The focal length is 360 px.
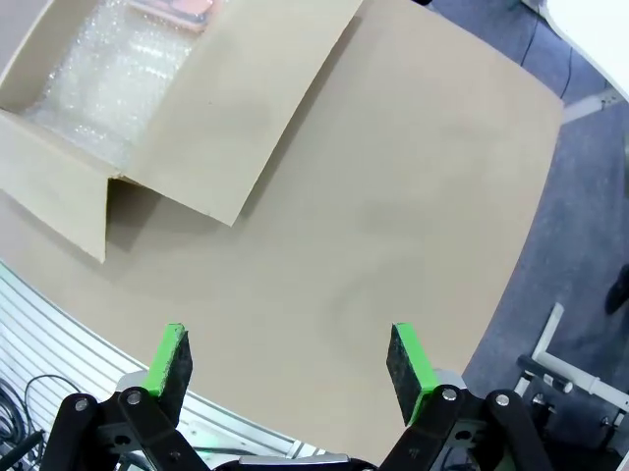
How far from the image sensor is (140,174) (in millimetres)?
309

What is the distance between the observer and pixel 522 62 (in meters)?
1.330

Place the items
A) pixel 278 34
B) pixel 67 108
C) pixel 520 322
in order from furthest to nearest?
pixel 520 322, pixel 67 108, pixel 278 34

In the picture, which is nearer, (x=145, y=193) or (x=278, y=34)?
(x=278, y=34)

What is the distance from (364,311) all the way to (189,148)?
0.267 m

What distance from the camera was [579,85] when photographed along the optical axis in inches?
53.30

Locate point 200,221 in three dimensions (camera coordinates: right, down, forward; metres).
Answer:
(-0.135, -0.025, 0.401)

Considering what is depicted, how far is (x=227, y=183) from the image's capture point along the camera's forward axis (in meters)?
0.359

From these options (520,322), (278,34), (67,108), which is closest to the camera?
(278,34)

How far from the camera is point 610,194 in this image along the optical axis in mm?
1367

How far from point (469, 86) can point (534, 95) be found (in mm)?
115

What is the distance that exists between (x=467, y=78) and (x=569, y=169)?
4.506ft

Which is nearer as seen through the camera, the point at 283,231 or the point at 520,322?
the point at 283,231

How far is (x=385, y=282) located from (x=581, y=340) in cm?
162.9

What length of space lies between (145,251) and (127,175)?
4.93 inches

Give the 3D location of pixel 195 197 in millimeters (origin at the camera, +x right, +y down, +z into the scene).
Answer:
(-122, -46, 346)

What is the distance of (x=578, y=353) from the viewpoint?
4.493 feet

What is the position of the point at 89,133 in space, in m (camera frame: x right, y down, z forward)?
(-0.293, -0.141, 0.382)

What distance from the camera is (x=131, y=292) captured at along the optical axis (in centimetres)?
40.0

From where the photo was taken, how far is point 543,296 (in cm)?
135.1

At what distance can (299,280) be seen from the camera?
40.9 centimetres

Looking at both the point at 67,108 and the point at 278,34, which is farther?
the point at 67,108

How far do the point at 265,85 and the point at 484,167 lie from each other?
286 millimetres
